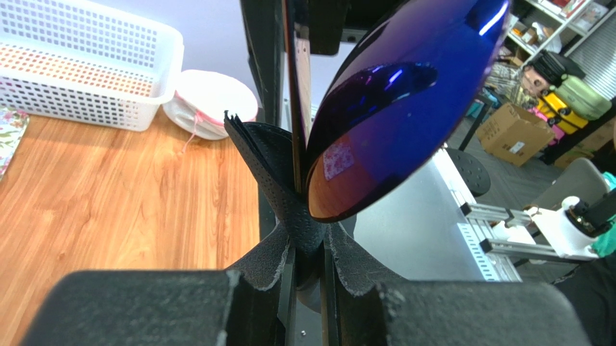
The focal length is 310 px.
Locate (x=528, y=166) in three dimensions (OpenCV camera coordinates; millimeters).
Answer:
(2391, -100, 3431)

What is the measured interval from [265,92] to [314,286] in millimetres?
102

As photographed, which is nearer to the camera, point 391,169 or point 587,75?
point 391,169

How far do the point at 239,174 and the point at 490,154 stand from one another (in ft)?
10.920

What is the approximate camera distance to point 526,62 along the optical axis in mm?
3651

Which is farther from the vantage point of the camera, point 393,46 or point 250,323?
point 393,46

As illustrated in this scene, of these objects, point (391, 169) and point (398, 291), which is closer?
point (398, 291)

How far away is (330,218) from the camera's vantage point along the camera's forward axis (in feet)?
0.287

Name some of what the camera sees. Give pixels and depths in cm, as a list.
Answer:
- purple spoon (405,108): 6.5 cm

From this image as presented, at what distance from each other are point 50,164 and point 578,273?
3.747 ft

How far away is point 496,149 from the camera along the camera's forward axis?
3.215m

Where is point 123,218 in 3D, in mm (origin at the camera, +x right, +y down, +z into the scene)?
(-278, 63, 456)

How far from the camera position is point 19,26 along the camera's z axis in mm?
575

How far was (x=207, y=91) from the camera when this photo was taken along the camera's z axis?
1.950 feet

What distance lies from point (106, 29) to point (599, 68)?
4711mm

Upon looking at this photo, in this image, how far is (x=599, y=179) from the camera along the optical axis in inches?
57.14

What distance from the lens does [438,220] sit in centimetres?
75.4

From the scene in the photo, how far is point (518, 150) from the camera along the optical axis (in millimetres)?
3233
